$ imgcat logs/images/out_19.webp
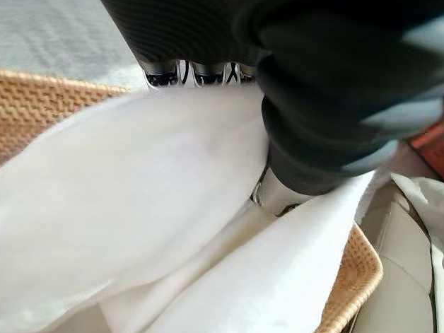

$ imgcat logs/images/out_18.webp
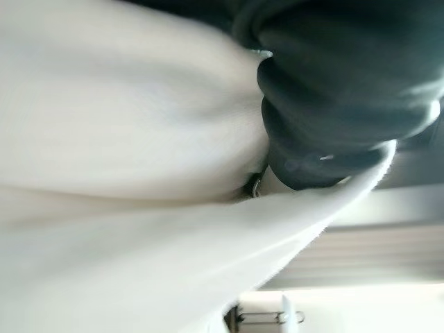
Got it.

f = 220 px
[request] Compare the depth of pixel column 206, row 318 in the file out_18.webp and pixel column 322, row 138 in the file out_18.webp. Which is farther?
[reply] Pixel column 206, row 318 in the file out_18.webp
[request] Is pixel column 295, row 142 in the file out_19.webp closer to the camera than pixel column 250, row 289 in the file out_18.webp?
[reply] Yes
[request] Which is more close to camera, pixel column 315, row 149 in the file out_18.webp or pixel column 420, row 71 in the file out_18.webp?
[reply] Pixel column 420, row 71 in the file out_18.webp
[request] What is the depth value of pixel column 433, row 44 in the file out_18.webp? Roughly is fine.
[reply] 4 centimeters
